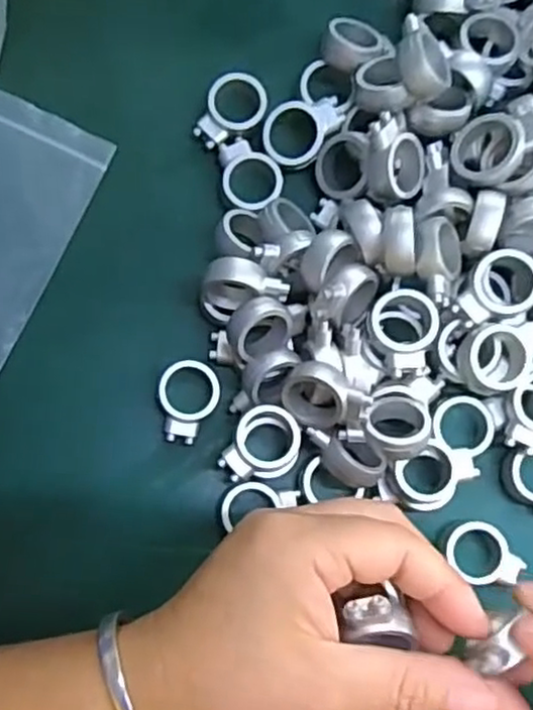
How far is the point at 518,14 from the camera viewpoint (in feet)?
1.07

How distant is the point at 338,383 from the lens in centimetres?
26.7

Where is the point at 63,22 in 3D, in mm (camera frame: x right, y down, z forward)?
(-94, -148, 318)

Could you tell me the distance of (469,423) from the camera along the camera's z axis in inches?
12.11

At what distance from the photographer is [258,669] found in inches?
7.44

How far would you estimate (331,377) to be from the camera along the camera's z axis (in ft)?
0.88

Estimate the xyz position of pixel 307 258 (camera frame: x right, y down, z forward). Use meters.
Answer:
(0.014, -0.036, 0.281)

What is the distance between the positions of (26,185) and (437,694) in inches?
9.96

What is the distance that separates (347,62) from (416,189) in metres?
0.06

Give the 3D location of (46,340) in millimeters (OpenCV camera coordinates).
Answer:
(-95, -6, 283)

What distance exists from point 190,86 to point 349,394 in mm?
156

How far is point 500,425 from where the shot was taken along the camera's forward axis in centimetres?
29.9

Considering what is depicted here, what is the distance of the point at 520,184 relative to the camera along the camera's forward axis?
299 millimetres

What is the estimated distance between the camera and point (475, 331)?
28.6 cm

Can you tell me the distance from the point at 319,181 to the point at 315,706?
21.2cm

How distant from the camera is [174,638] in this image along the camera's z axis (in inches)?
7.89

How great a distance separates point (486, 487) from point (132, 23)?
26.0 centimetres
